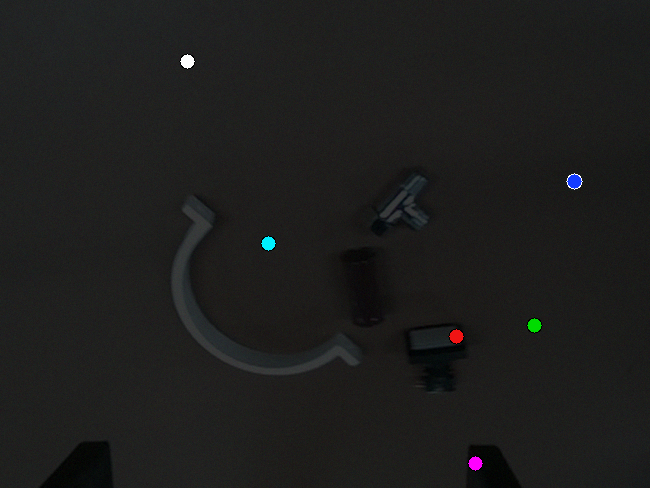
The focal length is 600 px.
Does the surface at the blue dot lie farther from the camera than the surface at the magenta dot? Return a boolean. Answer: True
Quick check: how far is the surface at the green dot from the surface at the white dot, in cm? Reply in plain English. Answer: The straight-line distance between the surface at the green dot and the surface at the white dot is 36.0 cm.
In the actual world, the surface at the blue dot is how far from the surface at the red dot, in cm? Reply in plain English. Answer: The real-world distance between the surface at the blue dot and the surface at the red dot is approximately 15.7 cm.
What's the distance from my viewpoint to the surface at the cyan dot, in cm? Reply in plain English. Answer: The surface at the cyan dot is at a depth of 50.9 cm.
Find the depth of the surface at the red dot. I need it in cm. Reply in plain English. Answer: Measured from the camera, the surface at the red dot is 50.7 cm away.
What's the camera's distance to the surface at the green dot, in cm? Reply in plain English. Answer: Seen from the camera, the surface at the green dot lies at a depth of 52.2 cm.
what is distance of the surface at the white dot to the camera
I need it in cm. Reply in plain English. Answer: The surface at the white dot lies at roughly 45.8 cm from the camera.
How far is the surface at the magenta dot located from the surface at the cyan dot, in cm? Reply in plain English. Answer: The direct distance between the surface at the magenta dot and the surface at the cyan dot works out to 38.4 cm.
